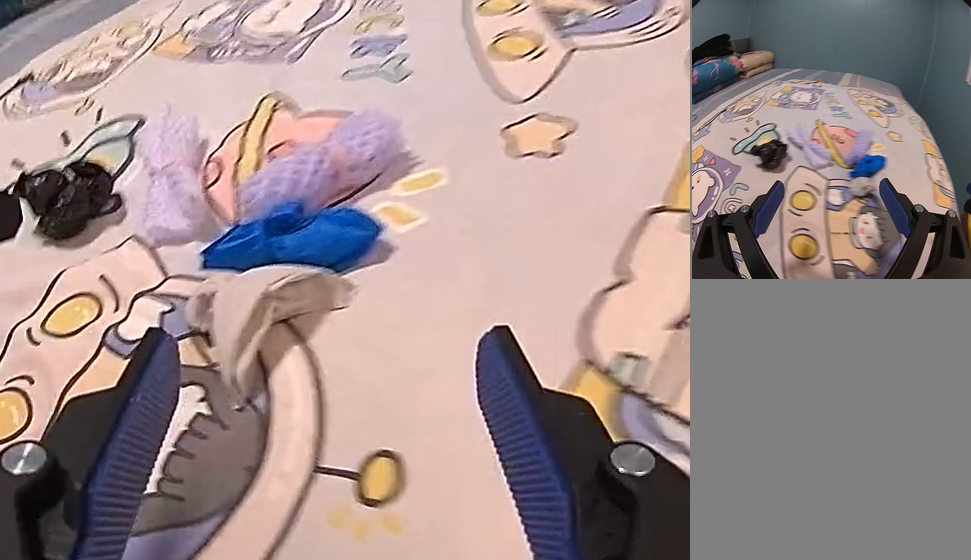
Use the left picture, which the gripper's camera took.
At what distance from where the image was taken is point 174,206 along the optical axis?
0.427 metres

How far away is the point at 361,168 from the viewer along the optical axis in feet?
1.321

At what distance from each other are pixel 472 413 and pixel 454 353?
0.038 metres

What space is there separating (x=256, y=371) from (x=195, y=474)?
65 millimetres

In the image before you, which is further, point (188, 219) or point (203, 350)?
point (188, 219)

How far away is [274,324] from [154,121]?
0.336m

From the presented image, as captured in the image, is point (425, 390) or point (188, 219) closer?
point (425, 390)

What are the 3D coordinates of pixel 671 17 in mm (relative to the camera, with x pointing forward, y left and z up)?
(456, -294, 222)

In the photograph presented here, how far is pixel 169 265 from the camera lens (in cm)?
40.1

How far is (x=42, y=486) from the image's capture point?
8.0 centimetres

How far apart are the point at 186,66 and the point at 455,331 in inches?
19.90

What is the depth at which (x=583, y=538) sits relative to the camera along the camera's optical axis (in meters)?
0.076

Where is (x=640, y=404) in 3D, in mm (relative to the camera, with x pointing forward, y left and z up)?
(234, -122, -56)

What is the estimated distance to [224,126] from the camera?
0.529 metres

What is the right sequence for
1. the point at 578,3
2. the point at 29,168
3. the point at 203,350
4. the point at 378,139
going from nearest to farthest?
1. the point at 203,350
2. the point at 378,139
3. the point at 578,3
4. the point at 29,168

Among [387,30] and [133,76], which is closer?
[387,30]

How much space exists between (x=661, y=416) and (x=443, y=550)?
10.3cm

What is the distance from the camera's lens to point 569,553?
7.5 centimetres

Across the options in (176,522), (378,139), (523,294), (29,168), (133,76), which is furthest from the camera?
(133,76)

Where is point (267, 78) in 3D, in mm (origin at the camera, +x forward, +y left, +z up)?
(583, 77, 198)

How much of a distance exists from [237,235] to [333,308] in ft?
0.228

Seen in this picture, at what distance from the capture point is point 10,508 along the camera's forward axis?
2.89 inches

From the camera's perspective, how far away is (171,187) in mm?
439
